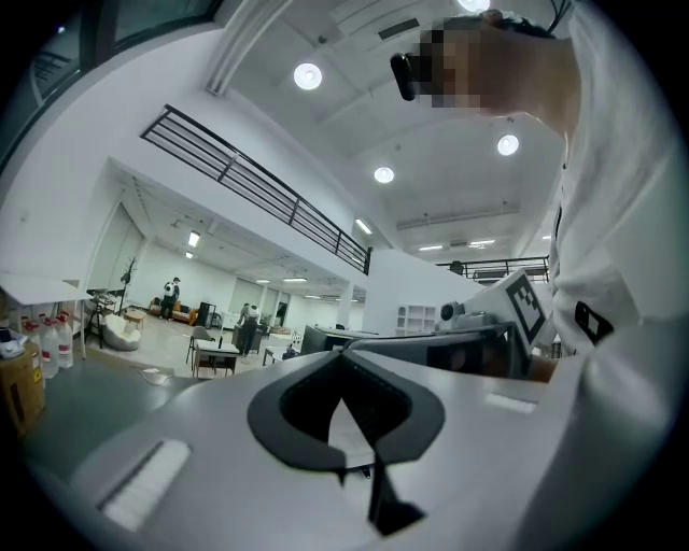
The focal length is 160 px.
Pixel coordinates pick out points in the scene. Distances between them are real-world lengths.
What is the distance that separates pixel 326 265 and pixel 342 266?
0.63 metres

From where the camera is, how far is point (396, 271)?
15.522 ft

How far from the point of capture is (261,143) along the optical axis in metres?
2.70

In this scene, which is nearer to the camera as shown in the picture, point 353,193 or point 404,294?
point 404,294

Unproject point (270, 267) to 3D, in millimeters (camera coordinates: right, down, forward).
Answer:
(-2058, -125, 4692)

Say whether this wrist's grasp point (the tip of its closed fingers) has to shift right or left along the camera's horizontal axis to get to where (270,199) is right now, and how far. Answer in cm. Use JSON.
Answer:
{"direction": "left", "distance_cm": 136.1}

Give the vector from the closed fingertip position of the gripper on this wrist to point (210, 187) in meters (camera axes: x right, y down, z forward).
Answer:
(-1.934, -1.314, 1.788)

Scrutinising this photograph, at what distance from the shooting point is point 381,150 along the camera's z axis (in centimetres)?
409.3

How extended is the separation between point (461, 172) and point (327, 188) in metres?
4.32

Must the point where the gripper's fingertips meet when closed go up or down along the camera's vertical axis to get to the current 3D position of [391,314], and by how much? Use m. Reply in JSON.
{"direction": "down", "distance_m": 1.160}

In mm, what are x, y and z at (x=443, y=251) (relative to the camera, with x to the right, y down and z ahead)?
(5633, -1100, 7878)

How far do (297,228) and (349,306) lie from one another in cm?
242.4

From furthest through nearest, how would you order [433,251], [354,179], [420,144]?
1. [433,251]
2. [354,179]
3. [420,144]

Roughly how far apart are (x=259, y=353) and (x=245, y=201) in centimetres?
447.0

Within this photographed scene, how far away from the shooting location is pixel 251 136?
8.215ft

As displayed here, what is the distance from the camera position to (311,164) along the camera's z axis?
383.2cm

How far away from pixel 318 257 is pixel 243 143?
9.390 ft

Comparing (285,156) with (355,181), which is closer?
(285,156)

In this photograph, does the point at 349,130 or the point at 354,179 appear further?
the point at 354,179

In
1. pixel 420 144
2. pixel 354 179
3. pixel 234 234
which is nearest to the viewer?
pixel 234 234

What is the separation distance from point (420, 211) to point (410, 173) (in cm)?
192.1

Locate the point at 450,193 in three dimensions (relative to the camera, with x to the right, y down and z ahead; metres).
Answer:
(4.021, -2.831, 4.841)

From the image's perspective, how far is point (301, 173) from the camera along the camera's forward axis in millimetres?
3617

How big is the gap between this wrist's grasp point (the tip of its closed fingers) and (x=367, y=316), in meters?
4.90

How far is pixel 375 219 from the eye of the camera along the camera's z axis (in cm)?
600.4

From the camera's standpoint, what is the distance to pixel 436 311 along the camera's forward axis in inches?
144.25

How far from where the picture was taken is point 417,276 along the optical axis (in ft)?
14.11
